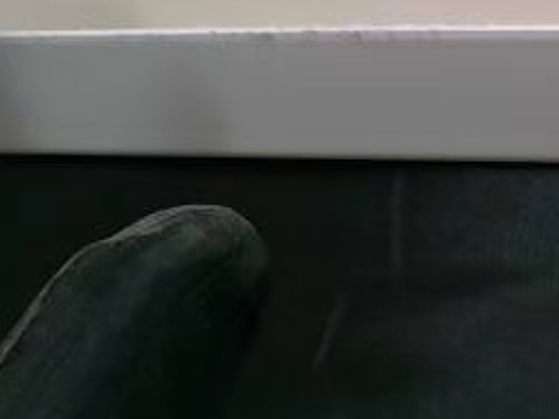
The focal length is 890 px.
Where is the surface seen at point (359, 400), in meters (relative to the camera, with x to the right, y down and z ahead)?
(0.013, 0.031, 0.147)

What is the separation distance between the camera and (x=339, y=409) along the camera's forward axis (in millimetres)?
147

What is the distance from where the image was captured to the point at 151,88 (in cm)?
20.3

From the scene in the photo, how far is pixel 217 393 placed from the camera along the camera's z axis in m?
0.09

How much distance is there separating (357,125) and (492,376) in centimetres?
6.8

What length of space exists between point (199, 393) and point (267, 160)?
127mm

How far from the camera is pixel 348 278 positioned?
0.562 ft

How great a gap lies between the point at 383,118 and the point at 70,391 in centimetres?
12.9

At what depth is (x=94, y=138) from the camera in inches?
8.69

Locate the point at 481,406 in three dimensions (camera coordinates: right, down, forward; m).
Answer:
(0.032, 0.032, 0.140)

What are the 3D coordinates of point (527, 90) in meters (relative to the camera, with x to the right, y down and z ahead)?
(0.050, -0.024, 0.174)

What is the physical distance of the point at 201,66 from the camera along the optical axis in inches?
7.65

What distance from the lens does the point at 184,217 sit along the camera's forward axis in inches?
3.80

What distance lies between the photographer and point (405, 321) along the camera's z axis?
0.16 metres

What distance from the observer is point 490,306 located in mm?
157
